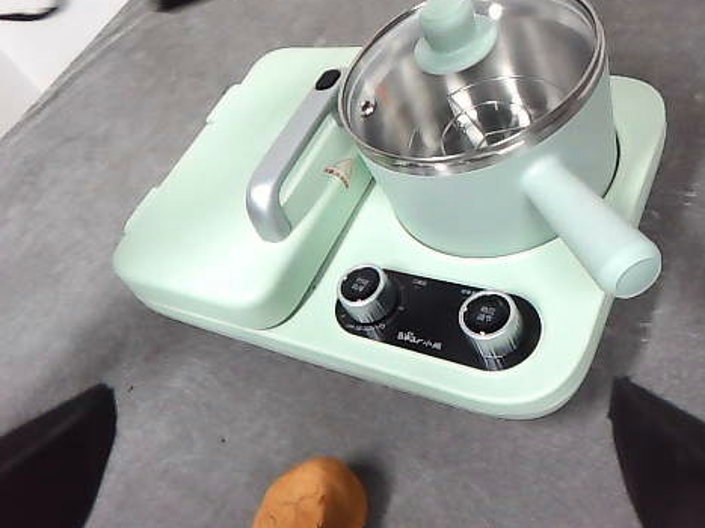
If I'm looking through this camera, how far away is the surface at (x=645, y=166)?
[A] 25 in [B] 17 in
B
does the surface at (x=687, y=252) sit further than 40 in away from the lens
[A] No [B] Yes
A
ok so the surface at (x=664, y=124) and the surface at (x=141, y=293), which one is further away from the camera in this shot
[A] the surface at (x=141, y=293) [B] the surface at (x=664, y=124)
A
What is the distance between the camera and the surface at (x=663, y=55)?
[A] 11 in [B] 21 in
B
